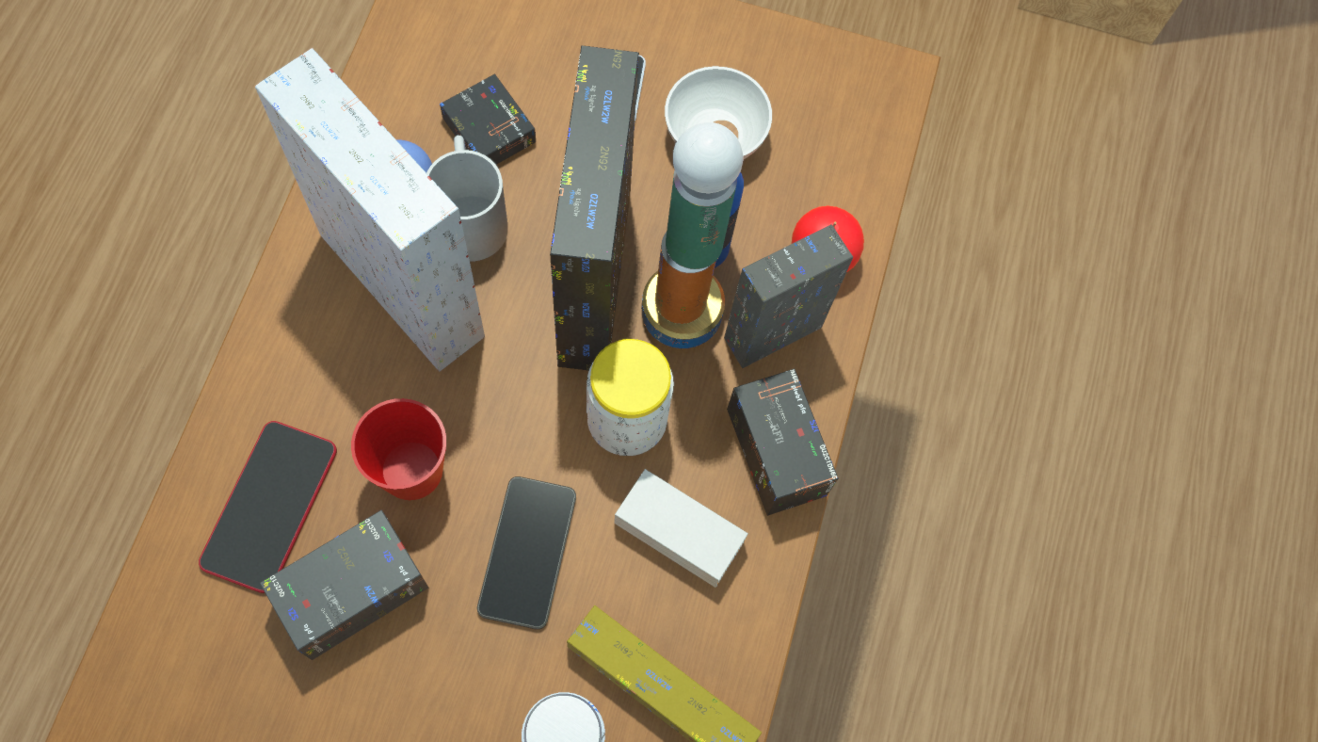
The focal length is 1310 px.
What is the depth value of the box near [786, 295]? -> The depth is 3.9 feet.
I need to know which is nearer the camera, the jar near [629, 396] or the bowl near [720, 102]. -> The jar, it seems.
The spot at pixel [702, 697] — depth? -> The camera is 3.9 feet from the spot at pixel [702, 697].
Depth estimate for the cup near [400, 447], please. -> Estimated at 4.3 feet.
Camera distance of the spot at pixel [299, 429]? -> Close to 4.3 feet.
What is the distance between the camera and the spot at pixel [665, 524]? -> Depth: 4.1 feet.
